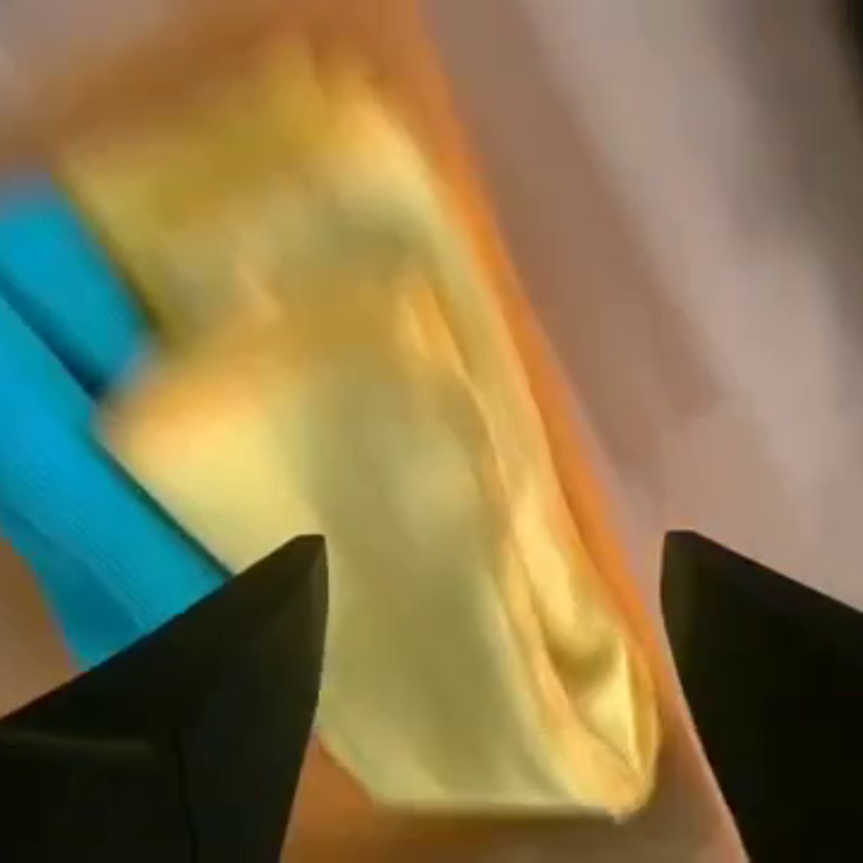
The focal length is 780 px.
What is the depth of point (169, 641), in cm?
7.3
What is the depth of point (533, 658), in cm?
21.0
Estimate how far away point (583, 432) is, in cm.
22.8
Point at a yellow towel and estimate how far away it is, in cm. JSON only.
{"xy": [332, 418], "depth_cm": 18.5}
